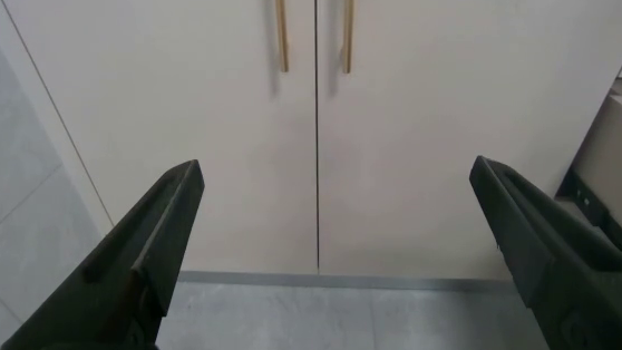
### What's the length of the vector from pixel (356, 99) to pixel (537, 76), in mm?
231 mm

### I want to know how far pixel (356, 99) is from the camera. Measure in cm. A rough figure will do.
50 cm

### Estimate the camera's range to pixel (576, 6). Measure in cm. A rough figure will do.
41 cm

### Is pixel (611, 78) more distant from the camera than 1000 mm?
Nope

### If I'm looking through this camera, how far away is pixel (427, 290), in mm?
812 mm

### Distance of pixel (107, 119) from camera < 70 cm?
Yep

